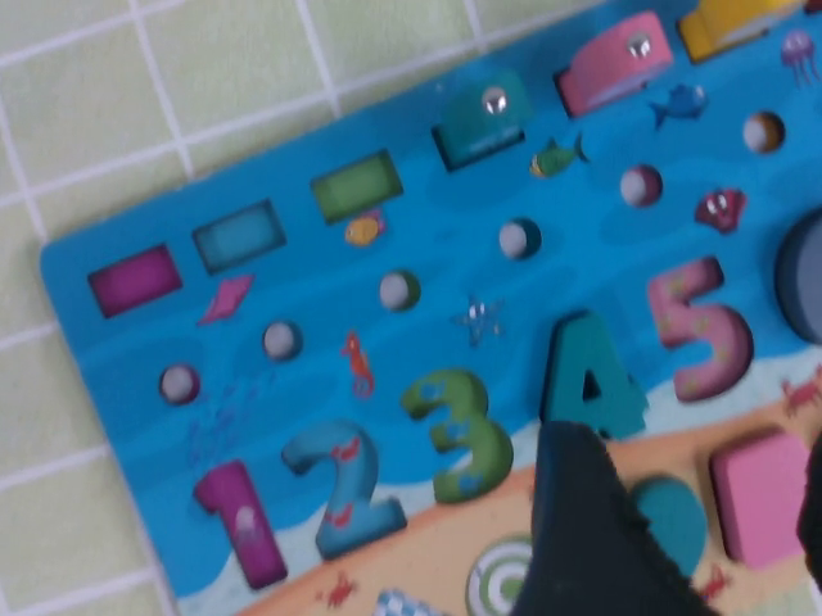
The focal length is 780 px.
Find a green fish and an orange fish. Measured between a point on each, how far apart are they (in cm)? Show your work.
Green fish: at (555, 159), depth ≈ 23.2 cm
Orange fish: at (366, 227), depth ≈ 23.3 cm
Gap across the image ≈ 6.0 cm
Depth gap = 23.3 - 23.2 = 0.1 cm
Straight-line distance = sqrt(gap across the image^2 + depth gap^2) = sqrt(6.0^2 + 0.1^2) = 6.0 cm
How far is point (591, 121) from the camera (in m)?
0.231
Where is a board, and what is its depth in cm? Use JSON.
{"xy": [329, 339], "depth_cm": 23.4}
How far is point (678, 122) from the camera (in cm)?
23.4
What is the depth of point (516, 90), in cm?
19.9
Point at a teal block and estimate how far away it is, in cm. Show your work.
Location: (592, 392)
Opposite edges: (549, 366), (632, 379)
Apparent span = sqrt((632 - 549)^2 + (379 - 366)^2) = 84 px
Physical span ≈ 2.5 cm
Depth = focal length * physical span / apparent span = 780 * 2.5 / 84 = 23.2 cm
